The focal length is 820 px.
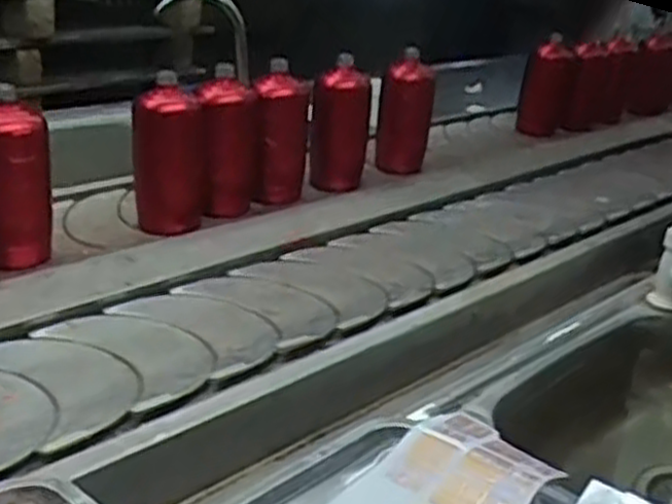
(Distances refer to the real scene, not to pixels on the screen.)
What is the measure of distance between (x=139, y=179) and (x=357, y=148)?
394mm

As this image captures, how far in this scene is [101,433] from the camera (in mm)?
609

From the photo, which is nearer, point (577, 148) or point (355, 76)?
point (355, 76)

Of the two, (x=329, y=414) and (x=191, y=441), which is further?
(x=329, y=414)

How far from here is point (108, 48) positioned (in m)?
1.758

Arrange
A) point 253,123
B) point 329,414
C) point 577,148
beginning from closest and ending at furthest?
point 329,414, point 253,123, point 577,148

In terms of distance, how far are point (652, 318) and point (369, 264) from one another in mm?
335

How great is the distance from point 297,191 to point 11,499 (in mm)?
780

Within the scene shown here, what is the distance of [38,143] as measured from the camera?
33.85 inches

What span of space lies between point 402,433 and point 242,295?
0.850 feet

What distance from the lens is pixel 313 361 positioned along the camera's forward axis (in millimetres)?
735

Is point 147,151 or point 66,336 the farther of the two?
point 147,151

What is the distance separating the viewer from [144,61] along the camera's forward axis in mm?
1736

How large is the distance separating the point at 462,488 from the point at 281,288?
13.29 inches

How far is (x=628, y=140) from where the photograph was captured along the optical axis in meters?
1.611

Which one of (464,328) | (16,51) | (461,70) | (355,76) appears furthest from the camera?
(461,70)

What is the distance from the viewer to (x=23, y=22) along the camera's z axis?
1.745 meters

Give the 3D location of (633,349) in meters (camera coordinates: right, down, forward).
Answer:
(0.344, 0.113, 0.967)

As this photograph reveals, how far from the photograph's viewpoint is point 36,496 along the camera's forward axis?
499 mm

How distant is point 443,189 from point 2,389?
75.9 centimetres

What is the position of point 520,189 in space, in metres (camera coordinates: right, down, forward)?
(0.288, -0.097, 1.301)

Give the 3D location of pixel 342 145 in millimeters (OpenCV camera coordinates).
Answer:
(9, -163, 1265)

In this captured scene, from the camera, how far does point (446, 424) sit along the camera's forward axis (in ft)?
2.247
